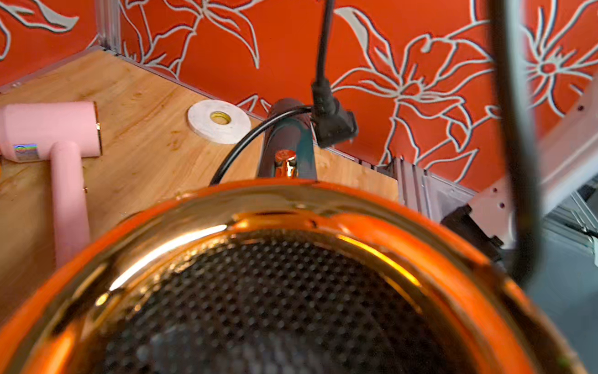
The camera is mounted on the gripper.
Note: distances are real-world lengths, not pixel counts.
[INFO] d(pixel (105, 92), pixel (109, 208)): 264 mm
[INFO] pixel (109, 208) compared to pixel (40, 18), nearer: pixel (109, 208)
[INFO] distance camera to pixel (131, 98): 553 mm
